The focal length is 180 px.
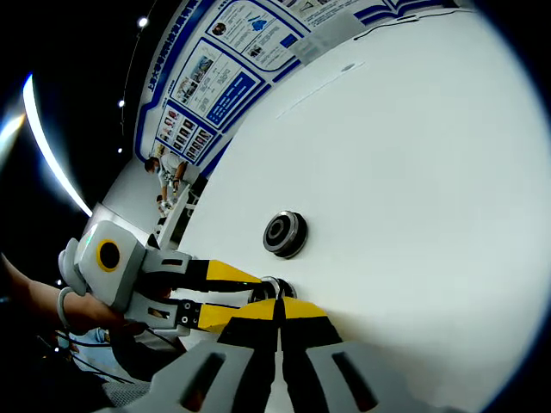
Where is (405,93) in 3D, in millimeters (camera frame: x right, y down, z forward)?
(153, -146, 146)

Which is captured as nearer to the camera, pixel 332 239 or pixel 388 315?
pixel 388 315

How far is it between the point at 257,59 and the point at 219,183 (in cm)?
192.6

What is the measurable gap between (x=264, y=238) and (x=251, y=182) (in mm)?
186

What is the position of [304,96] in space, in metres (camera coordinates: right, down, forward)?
(0.067, -0.305, 0.407)

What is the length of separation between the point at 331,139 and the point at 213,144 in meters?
3.10

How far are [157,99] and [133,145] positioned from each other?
69.90 inches

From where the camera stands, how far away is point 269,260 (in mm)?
185

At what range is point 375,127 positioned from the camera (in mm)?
162

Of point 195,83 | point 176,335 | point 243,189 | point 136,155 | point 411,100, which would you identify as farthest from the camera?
point 136,155

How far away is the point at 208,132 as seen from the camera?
262.9cm

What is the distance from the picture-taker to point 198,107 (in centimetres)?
222.1

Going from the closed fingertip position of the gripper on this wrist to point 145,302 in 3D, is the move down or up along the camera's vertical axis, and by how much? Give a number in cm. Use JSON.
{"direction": "down", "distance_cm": 1.8}

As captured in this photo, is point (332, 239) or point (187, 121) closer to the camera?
point (332, 239)

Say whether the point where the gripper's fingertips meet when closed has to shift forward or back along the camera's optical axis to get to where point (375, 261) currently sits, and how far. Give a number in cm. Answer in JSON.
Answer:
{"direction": "back", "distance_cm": 2.2}

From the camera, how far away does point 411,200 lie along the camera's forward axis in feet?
0.34

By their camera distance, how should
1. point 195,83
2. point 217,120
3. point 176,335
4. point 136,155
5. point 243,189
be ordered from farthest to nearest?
point 136,155 → point 217,120 → point 195,83 → point 243,189 → point 176,335

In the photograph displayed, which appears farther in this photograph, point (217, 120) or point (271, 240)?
point (217, 120)

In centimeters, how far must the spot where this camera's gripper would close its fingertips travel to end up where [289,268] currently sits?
3.6

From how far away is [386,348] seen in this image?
67 mm

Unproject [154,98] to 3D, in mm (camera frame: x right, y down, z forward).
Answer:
(-2052, -1893, 2046)

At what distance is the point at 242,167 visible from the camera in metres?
0.45

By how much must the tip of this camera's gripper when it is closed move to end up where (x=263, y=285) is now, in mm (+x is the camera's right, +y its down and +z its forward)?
(-17, -4, 13)

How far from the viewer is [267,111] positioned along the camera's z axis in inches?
25.27

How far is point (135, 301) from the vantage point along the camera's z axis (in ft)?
0.37

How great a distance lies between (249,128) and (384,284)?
0.76 metres

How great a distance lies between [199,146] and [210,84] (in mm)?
1283
